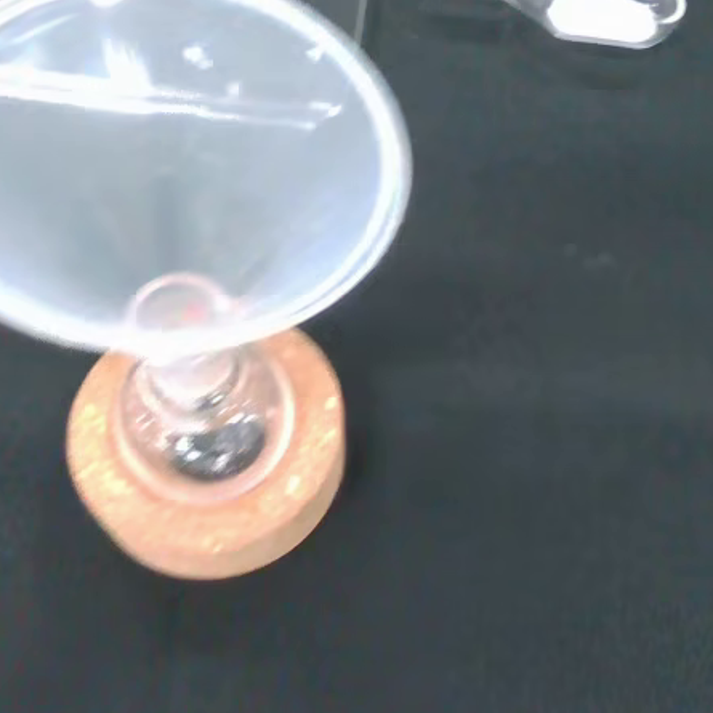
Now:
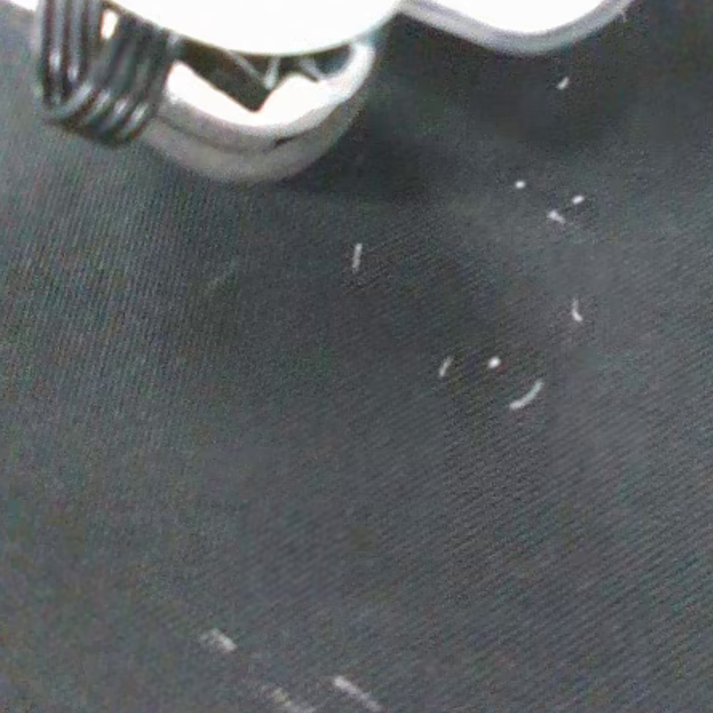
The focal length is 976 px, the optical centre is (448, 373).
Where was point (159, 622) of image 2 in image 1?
[551, 242]
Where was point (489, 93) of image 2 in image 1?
[628, 92]
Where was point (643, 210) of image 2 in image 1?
[681, 129]
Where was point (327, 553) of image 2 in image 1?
[595, 225]
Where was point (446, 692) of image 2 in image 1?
[633, 259]
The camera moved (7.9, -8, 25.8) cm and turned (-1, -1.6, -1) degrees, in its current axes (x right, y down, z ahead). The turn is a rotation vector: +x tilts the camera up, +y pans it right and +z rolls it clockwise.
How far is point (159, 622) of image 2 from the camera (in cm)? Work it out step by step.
Match in image 1: (551, 242)
Lens distortion: small
Corrected for the turn = (551, 242) rotated by (1, 1.6, 1) degrees = (581, 226)
Disparity in x = 581 - 159 = 422 px
Pixels from centre = 581 - 448 = 133 px
Depth = (focal length · move right - pixels from centre · move ahead) / disparity = (976 · 7.9 - 133 · 25.8) / 422 = (7710.4 - 3431.4) / 422 = 4279 / 422 = 10.1 cm
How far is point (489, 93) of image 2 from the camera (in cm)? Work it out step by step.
Match in image 1: (628, 92)
Lens distortion: small
Corrected for the turn = (628, 92) rotated by (1, 1.6, 1) degrees = (662, 75)
Disparity in x = 662 - 489 = 173 px
Pixels from centre = 662 - 448 = 214 px
Depth = (focal length · move right - pixels from centre · move ahead) / disparity = (976 · 7.9 - 214 · 25.8) / 173 = (7710.4 - 5521.2) / 173 = 2189.2 / 173 = 12.7 cm
